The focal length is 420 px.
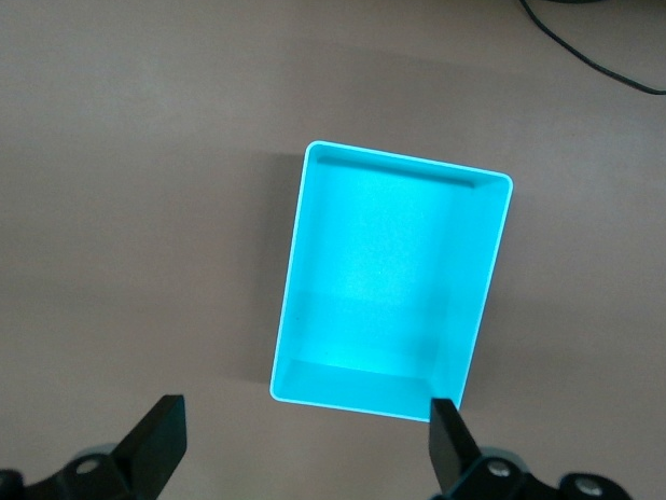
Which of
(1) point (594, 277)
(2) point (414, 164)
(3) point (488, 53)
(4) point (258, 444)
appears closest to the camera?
(2) point (414, 164)

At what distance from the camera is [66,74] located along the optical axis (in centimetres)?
54.8

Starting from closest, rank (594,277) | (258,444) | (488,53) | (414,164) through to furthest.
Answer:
(414,164) < (488,53) < (594,277) < (258,444)

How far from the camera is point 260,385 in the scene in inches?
24.32

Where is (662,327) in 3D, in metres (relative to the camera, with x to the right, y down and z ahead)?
(0.487, 0.114, 0.603)

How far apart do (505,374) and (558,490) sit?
56.8cm

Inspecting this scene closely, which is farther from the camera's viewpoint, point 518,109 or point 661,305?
point 661,305

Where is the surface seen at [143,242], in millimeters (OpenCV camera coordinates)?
(-264, -10, 583)

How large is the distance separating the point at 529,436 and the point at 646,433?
0.182m

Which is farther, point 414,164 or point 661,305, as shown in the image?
point 661,305

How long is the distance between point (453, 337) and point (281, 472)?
1.116ft

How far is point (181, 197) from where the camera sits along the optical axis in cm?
57.3

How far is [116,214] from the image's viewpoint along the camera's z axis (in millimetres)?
577

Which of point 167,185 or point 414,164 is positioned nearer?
point 414,164

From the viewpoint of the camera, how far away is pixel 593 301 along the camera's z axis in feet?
1.957

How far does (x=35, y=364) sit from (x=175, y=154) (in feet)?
1.236

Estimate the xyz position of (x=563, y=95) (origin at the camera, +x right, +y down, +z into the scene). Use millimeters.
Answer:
(308, -207, 552)

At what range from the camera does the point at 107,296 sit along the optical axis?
0.596 m

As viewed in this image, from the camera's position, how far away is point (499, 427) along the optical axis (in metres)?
0.627

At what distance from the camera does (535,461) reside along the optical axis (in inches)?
25.01

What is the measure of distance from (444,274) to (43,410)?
2.062 ft

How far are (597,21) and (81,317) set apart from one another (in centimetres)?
81.3

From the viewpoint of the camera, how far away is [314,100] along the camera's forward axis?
55.3cm
